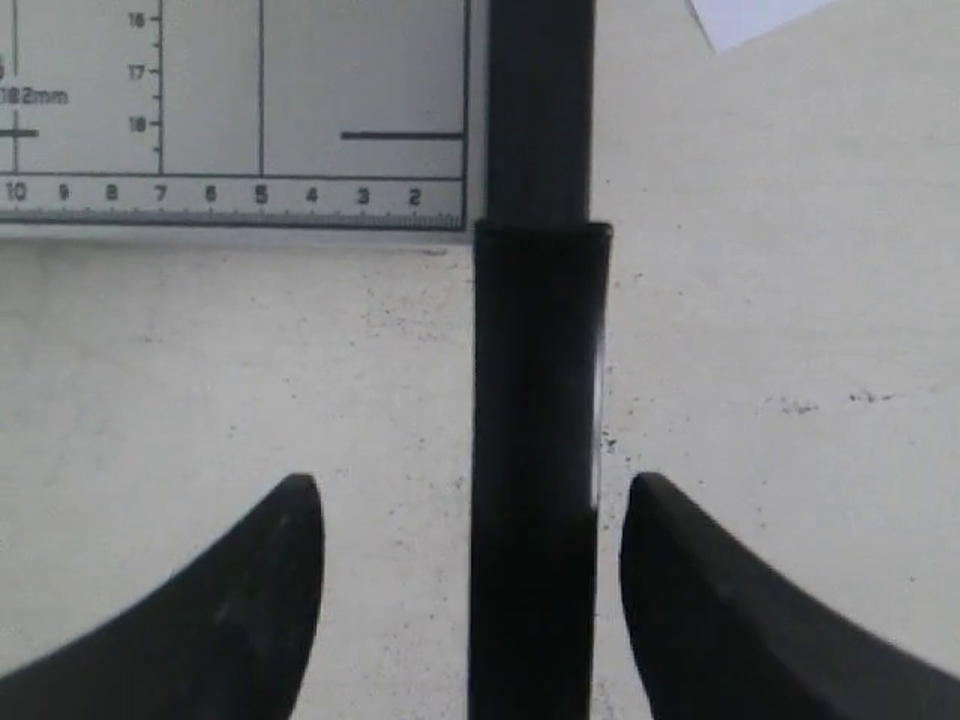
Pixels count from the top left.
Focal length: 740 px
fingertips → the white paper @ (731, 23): 0.13 metres.
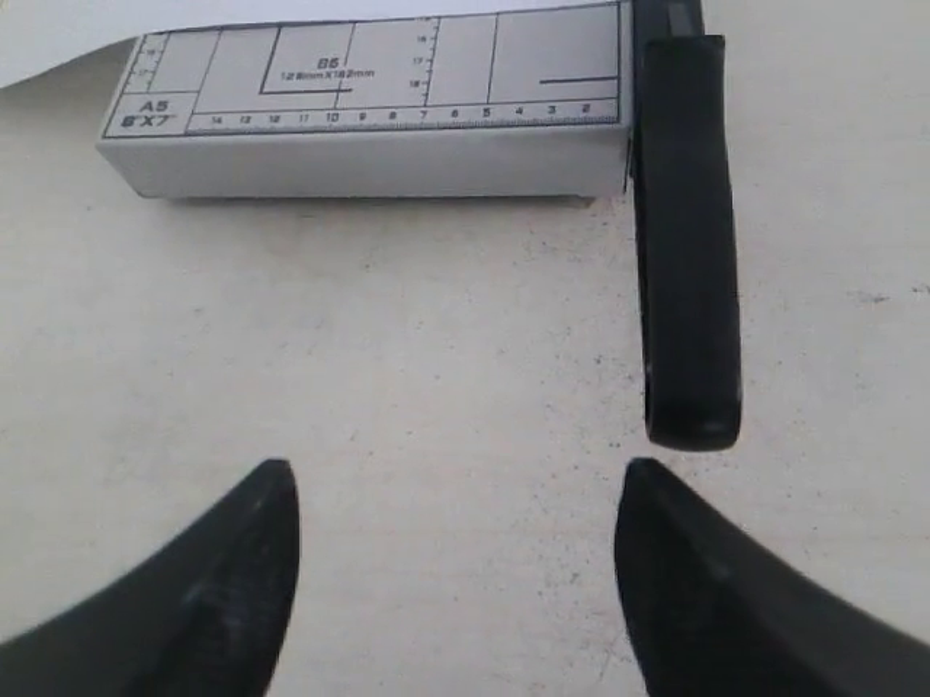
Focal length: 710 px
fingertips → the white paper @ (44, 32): 0.27 metres.
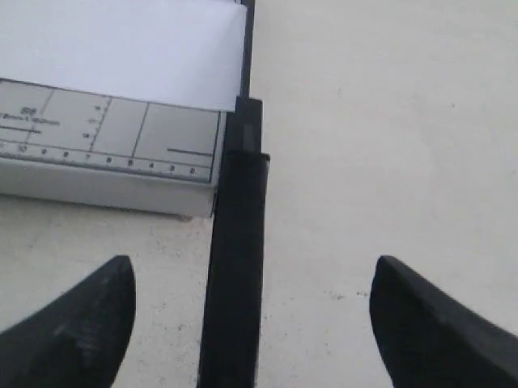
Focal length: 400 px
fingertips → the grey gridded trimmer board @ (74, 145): 0.13 metres.
